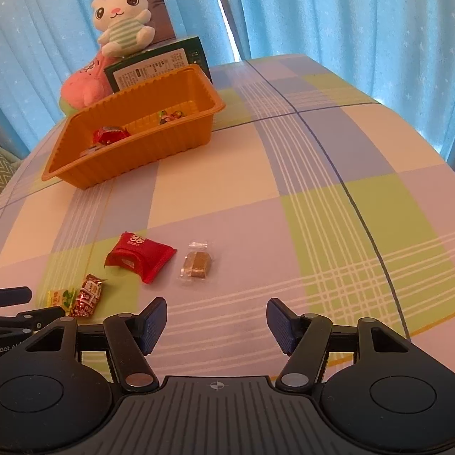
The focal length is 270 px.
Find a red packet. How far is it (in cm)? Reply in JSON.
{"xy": [143, 256], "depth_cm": 23.0}
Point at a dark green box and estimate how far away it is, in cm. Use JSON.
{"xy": [171, 54], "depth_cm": 41.6}
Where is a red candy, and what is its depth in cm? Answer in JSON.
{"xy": [107, 134], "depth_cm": 38.3}
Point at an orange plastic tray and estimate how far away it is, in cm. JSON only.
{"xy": [186, 89], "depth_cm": 42.8}
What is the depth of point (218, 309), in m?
0.206
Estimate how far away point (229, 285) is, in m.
0.217
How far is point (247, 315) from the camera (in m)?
0.197
